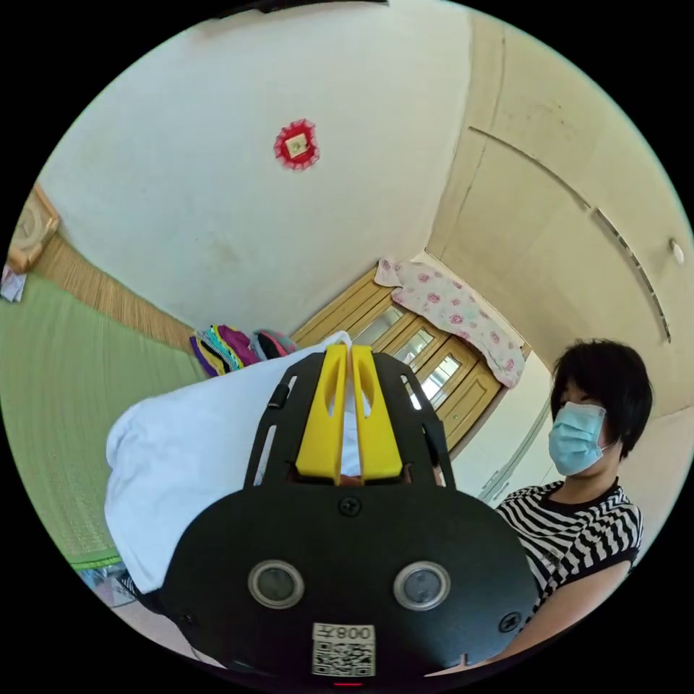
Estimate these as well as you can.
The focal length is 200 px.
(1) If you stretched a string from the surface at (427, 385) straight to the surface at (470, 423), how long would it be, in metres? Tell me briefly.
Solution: The estimated distance from the surface at (470, 423) to the surface at (427, 385) is 0.81 m.
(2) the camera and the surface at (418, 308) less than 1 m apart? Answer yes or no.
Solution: no
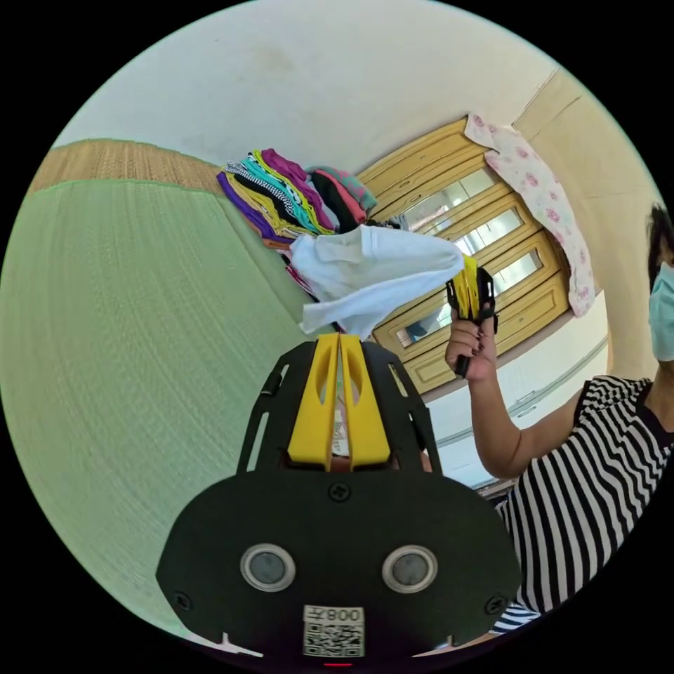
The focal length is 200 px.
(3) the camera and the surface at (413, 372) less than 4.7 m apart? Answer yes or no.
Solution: yes
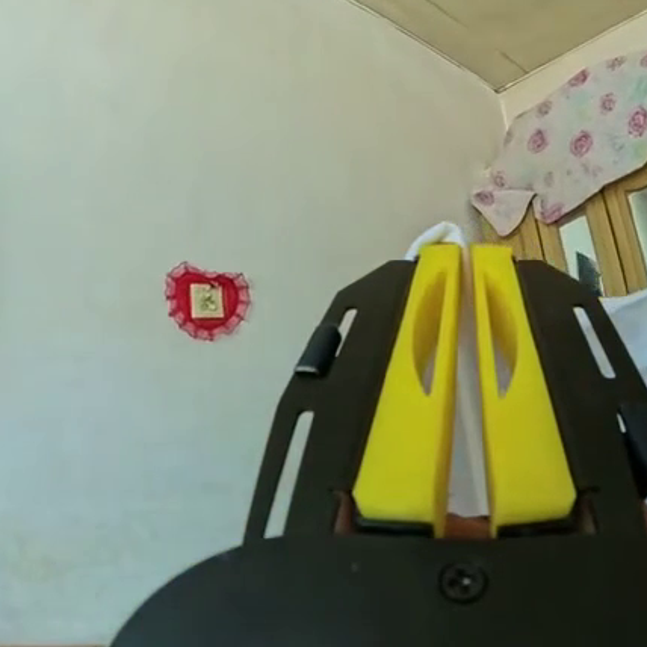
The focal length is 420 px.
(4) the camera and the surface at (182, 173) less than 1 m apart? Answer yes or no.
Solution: no
